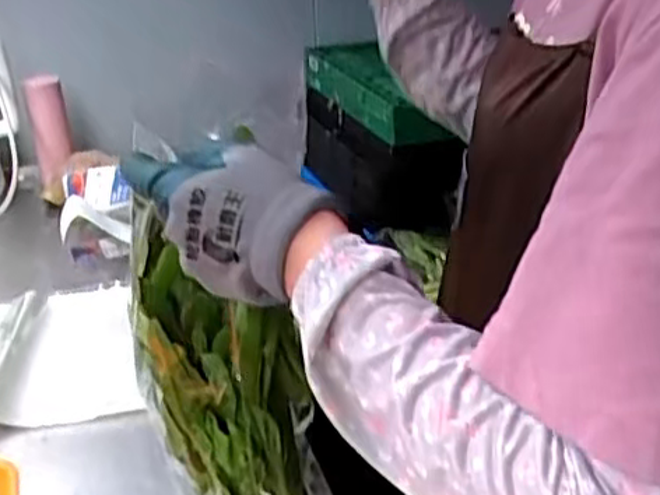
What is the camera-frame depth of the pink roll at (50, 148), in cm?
127.8
